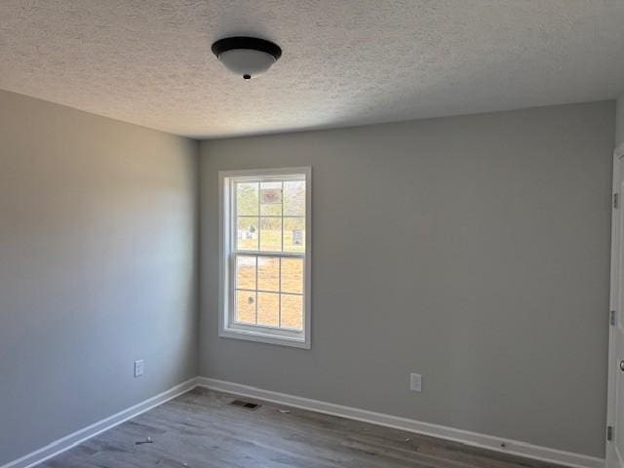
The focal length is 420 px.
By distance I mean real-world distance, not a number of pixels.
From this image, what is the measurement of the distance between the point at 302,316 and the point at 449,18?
9.19 feet

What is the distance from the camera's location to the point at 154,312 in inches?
150

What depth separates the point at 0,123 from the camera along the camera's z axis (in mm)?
2627

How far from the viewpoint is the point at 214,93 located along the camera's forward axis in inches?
104

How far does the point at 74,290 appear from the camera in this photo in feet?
10.1

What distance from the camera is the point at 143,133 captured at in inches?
144

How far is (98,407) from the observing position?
3287 mm

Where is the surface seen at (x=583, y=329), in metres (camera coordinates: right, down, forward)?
(1.83, 0.64, 2.84)

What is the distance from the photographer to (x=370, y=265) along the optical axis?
350 centimetres

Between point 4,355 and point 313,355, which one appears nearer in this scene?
point 4,355

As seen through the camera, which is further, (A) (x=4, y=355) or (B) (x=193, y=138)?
(B) (x=193, y=138)

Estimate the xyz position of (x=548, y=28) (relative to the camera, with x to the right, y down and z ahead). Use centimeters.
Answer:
(98, -85, 175)

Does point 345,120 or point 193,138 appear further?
point 193,138

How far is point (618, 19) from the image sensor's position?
1.68 m

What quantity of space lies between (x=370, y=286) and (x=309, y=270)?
57cm

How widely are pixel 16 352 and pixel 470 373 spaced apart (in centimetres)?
314

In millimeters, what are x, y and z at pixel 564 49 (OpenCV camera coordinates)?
(1176, -862, 1965)

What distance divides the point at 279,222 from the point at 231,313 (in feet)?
3.43

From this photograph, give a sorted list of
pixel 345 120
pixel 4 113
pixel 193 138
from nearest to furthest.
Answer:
pixel 4 113 < pixel 345 120 < pixel 193 138

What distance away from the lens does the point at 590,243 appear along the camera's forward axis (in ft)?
9.23

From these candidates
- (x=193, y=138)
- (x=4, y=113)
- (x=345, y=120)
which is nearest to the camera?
(x=4, y=113)

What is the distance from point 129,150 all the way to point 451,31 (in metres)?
2.76

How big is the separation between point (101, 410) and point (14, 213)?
65.5 inches
